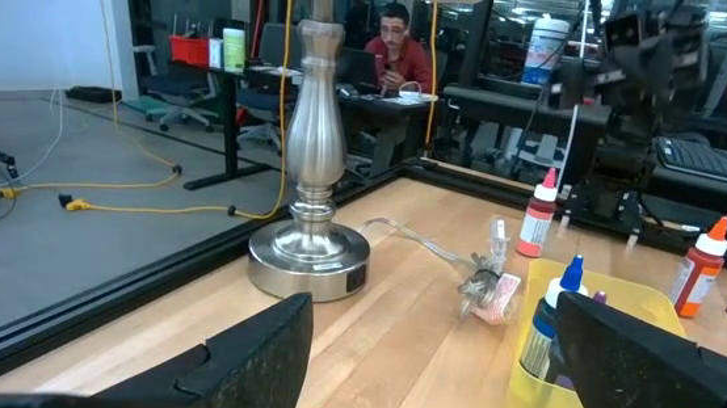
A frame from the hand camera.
Does the blue-capped bottle located at (568, 282) lie closer than 400 millimeters to the tips of the claw? Write 1 for yes and 0 for no.

1

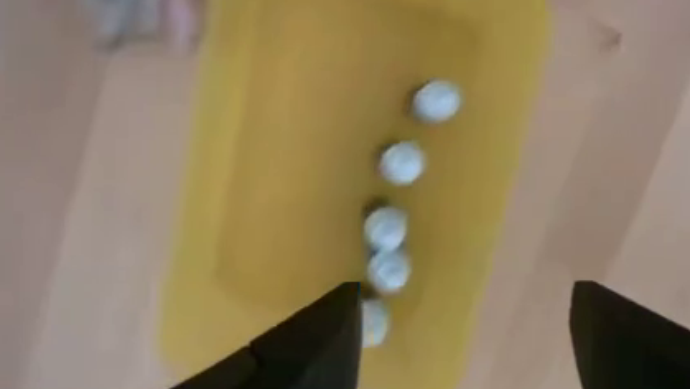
Does the yellow tray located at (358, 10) lie closer than 500 millimeters to the tips of the claw? Write 1 for yes and 0 for no.

1

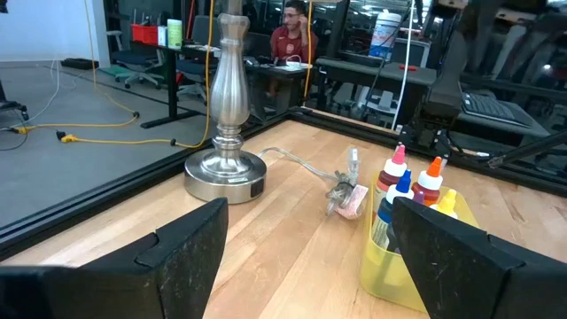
Does the yellow tray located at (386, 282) lie closer than 90 millimeters to the tips of the claw? Write 1 for yes and 0 for no.

0

